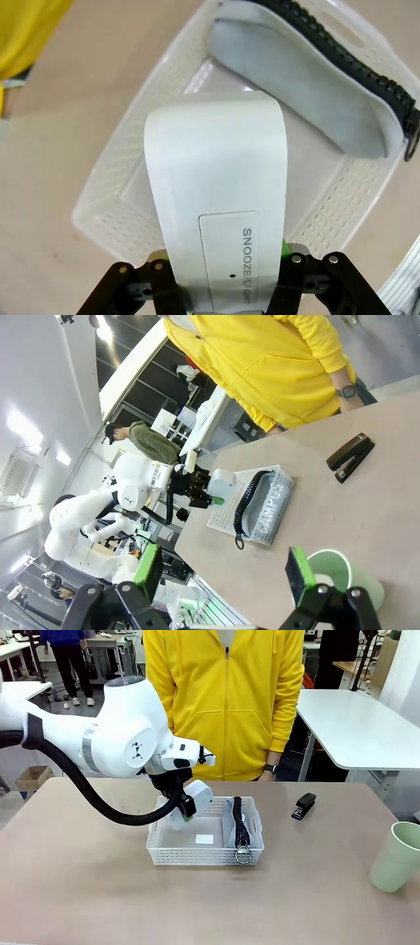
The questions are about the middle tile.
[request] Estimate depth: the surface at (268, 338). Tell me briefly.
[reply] It's roughly 56.8 cm from the lens.
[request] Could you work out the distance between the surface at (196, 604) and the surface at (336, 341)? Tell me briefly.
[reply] Straight line: 110.4 cm.
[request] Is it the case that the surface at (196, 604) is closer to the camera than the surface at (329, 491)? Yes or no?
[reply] No
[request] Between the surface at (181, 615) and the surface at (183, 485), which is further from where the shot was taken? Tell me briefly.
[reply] The surface at (181, 615) sits farther back.
